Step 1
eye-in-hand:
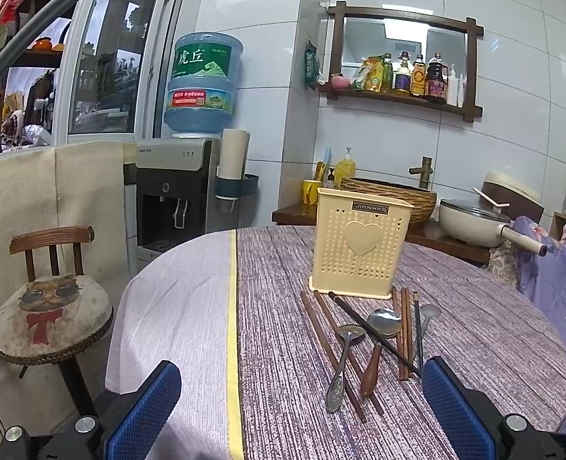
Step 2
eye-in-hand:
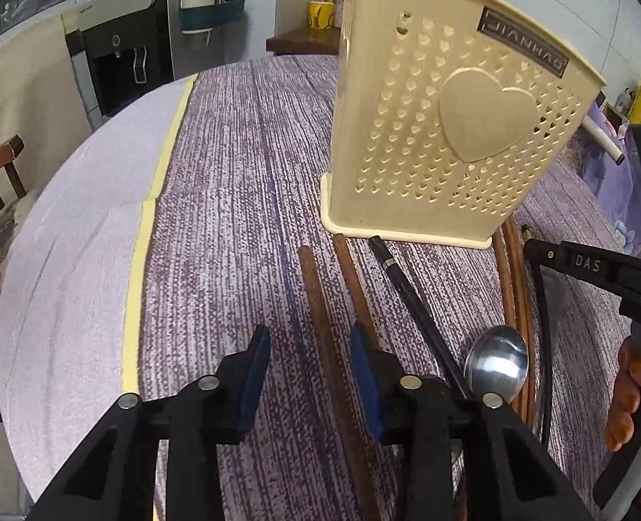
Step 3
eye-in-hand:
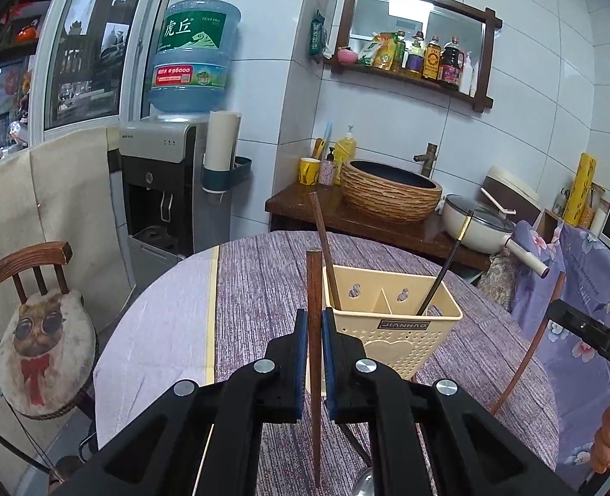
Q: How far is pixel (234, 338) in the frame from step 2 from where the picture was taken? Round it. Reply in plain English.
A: 13 cm from the camera.
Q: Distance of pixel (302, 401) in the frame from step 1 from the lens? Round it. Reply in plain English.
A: About 23 cm.
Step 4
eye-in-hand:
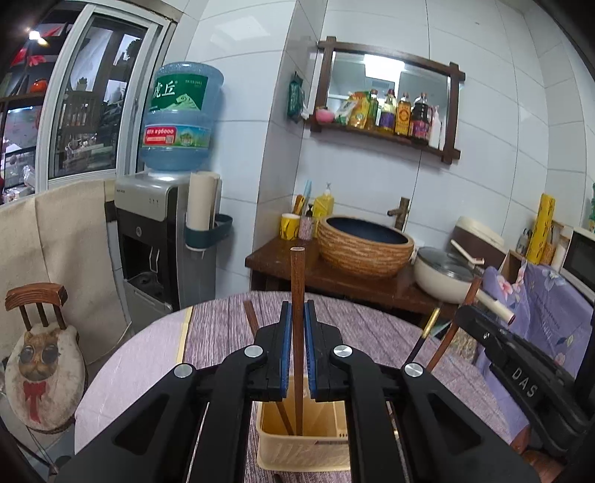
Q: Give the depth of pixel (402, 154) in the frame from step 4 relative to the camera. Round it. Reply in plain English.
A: About 94 cm.
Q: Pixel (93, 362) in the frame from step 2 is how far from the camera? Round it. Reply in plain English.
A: Looks like 11 cm.
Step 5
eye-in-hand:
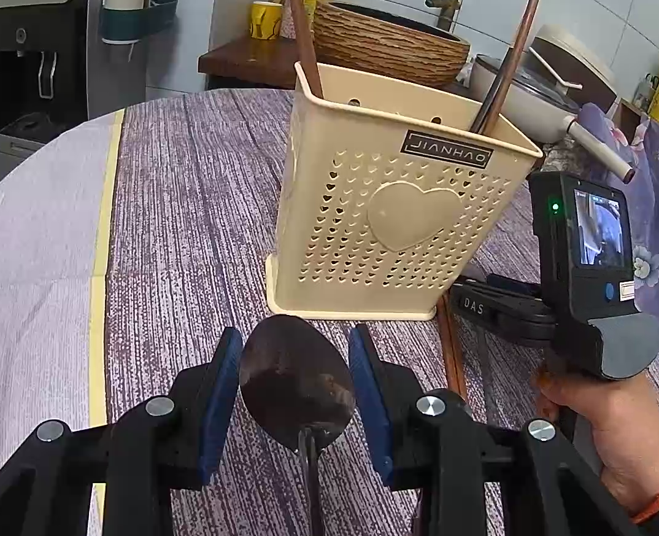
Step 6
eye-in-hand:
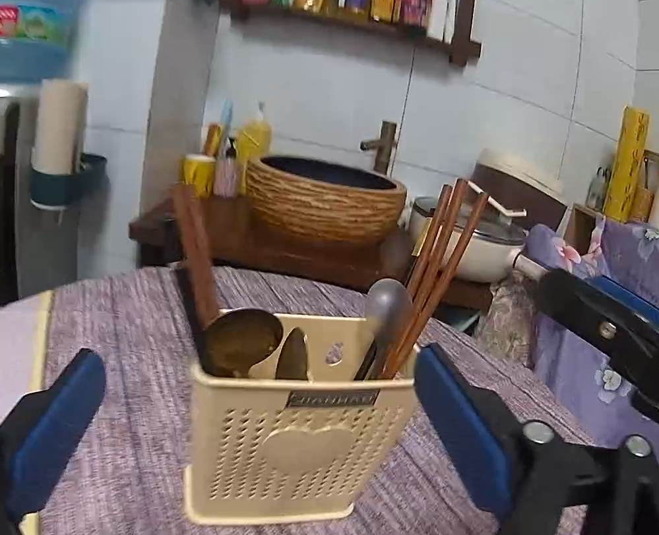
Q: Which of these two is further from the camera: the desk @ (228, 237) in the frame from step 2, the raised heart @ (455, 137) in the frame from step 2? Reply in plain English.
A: It's the desk.
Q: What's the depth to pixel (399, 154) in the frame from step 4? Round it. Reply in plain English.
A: 95 cm.
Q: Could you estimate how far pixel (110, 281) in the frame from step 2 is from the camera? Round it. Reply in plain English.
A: 14 cm, roughly.
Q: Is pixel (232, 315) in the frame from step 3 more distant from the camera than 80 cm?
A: no
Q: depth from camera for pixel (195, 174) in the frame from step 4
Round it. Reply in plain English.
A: About 57 cm from the camera.
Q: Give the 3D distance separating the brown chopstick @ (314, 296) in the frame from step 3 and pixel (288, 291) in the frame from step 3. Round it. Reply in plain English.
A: Estimated: 35 cm.
